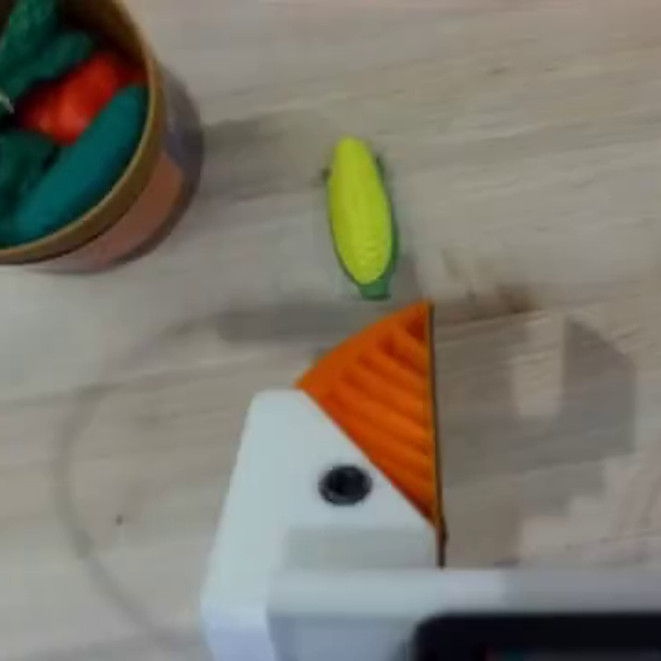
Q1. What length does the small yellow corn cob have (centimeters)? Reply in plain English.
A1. That's around 9 centimeters.

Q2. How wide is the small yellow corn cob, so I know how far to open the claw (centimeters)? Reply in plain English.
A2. Around 4 centimeters, I'd say.

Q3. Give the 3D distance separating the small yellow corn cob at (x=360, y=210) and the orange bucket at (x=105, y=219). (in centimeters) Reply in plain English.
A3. Approximately 13 centimeters.

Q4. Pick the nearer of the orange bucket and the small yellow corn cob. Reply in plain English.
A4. That's the orange bucket.

